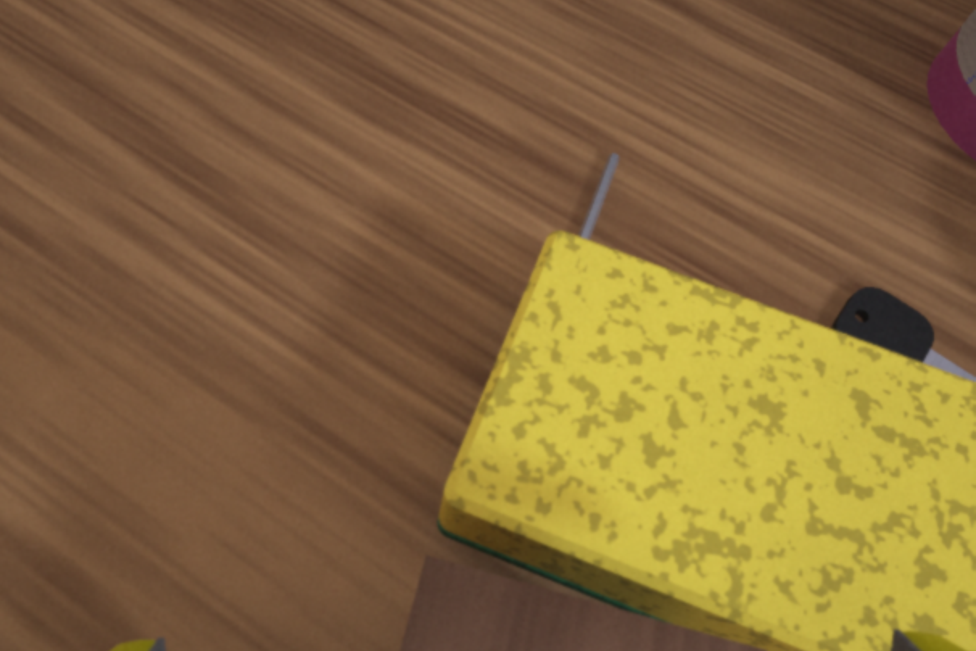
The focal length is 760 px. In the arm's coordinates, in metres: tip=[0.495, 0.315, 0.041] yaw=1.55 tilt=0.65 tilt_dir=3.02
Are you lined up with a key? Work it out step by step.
Key: pixel (893, 327)
Spot straight below the gripper: (526, 647)
Offset right in the image ≈ 0.113 m
Offset up in the image ≈ 0.085 m
Image right, in the arm's axes = (cos(yaw), sin(yaw)) = (cos(1.55), sin(1.55)) = (0.021, 1.000)
Image up, in the arm's axes = (-sin(yaw), cos(yaw)) = (-1.000, 0.021)
Move = offset right · image right + offset up · image up = 0.113 · (0.021, 1.000) + 0.085 · (-1.000, 0.021) = (-0.083, 0.115) m
New position = tip + move = (0.495, 0.315) + (-0.083, 0.115) = (0.412, 0.430) m
Length of the move = √((-0.083)² + 0.115²) = 0.142 m
Lined up (within 0.02 m)? 0.142 ≥ 0.02, so no
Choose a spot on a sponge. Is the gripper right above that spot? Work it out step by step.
Sponge: pixel (725, 472)
Spot straight below the gripper: (526, 647)
Offset right in the image ≈ 0.046 m
Offset up in the image ≈ 0.035 m
Image right, in the arm's axes = (cos(yaw), sin(yaw)) = (cos(1.55), sin(1.55)) = (0.021, 1.000)
Image up, in the arm's axes = (-sin(yaw), cos(yaw)) = (-1.000, 0.021)
Move = offset right · image right + offset up · image up = 0.046 · (0.021, 1.000) + 0.035 · (-1.000, 0.021) = (-0.034, 0.047) m
New position = tip + move = (0.495, 0.315) + (-0.034, 0.047) = (0.461, 0.362) m
Length of the move = √((-0.034)² + 0.047²) = 0.058 m
Lined up (within 0.02 m)? 0.058 ≥ 0.02, so no
